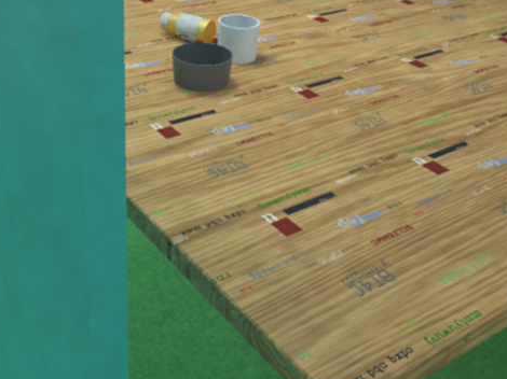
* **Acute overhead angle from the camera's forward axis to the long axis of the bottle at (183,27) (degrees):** 64
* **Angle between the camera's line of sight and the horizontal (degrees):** 33
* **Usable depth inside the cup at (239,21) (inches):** 2.1
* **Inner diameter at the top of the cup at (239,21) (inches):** 2.4
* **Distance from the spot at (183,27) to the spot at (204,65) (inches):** 4.6
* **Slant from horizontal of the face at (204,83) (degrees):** 85
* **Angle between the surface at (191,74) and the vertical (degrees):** 5
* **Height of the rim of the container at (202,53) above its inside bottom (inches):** 1.6
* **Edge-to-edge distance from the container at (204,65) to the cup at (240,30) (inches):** 1.5
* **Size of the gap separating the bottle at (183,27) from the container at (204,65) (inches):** 3.4
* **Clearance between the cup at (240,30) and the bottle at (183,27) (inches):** 1.2
